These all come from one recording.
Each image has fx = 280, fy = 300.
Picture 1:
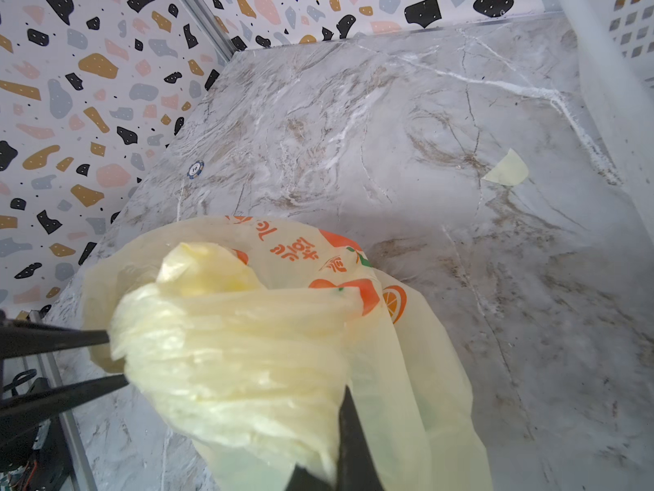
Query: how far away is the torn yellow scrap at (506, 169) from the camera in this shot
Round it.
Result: 10 in.
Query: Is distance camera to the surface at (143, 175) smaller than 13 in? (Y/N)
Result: N.
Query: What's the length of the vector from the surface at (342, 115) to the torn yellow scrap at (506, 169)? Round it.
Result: 9 in.
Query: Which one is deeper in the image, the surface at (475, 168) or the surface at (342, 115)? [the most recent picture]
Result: The surface at (342, 115).
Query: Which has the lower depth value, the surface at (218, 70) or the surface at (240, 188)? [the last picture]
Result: The surface at (240, 188).
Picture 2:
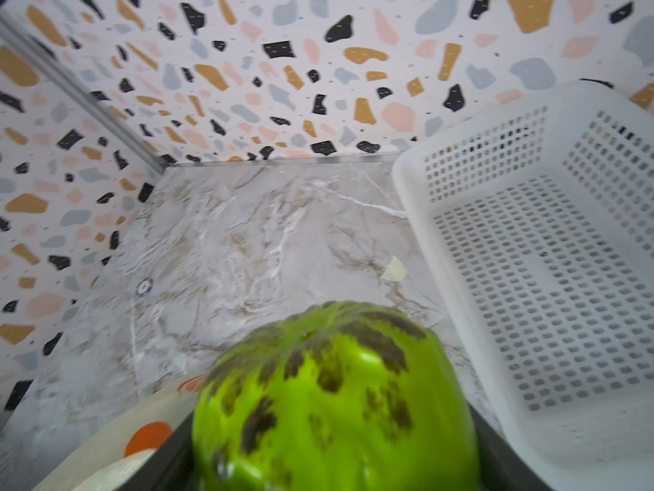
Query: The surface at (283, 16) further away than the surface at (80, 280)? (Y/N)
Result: N.
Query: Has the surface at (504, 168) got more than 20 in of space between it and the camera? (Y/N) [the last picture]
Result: N.
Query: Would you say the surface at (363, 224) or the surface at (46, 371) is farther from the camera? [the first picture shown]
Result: The surface at (46, 371).
